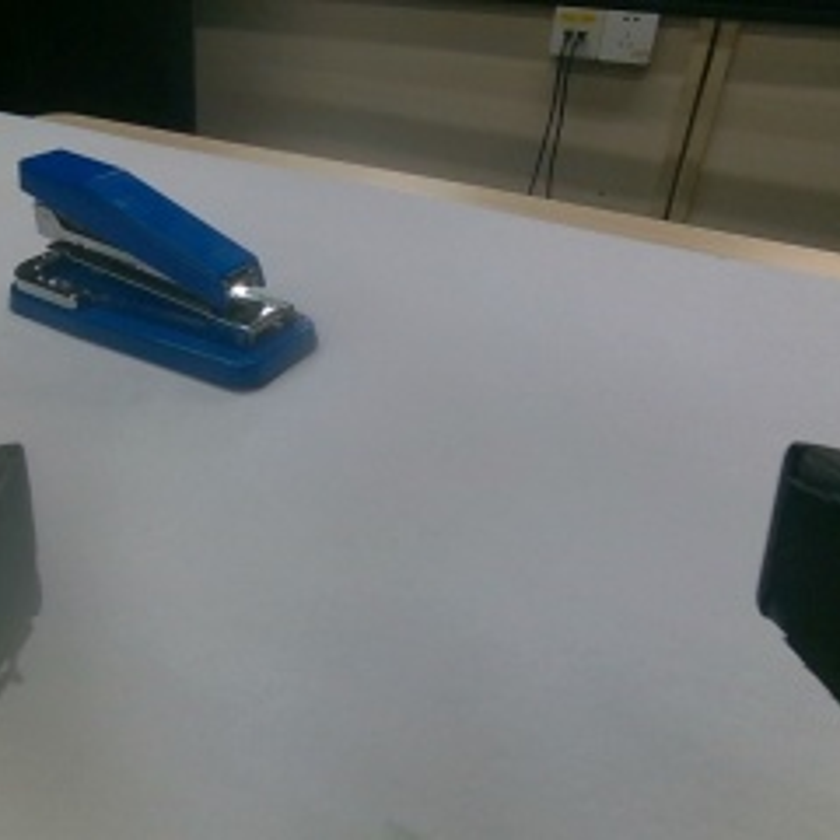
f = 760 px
**From this vantage point, how far off is the blue stapler at 141,281? I need it in cm. No need to be exact. Tell me briefly.**
29 cm.

**What does the blue stapler at 141,281 measure across? I need it in cm. No need to be exact. Tell me briefly.**
Just about 6 cm.

